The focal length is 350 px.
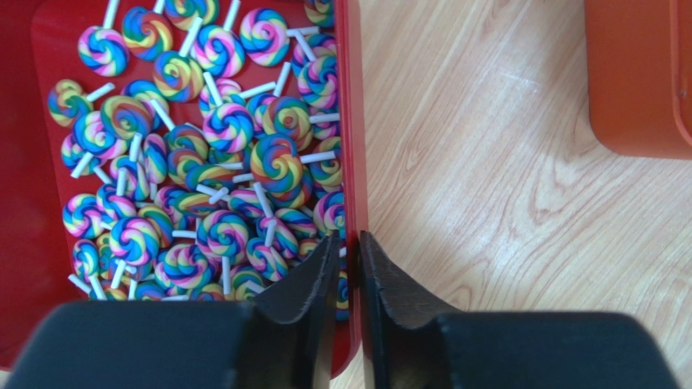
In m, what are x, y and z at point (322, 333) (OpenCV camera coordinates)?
(-0.006, 0.031, 0.079)

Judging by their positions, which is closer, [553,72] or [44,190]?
[553,72]

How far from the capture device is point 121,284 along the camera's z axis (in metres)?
0.199

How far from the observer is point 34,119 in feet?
0.630

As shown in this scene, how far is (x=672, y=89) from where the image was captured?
11.8 cm

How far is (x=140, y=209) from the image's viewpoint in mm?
189

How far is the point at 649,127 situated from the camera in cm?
13.1

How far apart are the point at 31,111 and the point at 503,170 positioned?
10.07 inches

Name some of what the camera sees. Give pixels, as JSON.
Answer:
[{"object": "red tray", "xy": [354, 121]}]

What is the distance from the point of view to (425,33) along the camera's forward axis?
172 millimetres

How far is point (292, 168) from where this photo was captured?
0.167 m

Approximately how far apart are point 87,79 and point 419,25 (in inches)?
7.12

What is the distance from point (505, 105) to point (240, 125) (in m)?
0.131

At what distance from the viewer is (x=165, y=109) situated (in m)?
0.184

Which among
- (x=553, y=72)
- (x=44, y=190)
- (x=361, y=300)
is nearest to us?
(x=361, y=300)

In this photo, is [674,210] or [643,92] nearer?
[643,92]

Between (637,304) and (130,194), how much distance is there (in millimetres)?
275

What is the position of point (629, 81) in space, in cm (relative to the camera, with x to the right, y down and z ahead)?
(11.0, -4.6, 13.7)
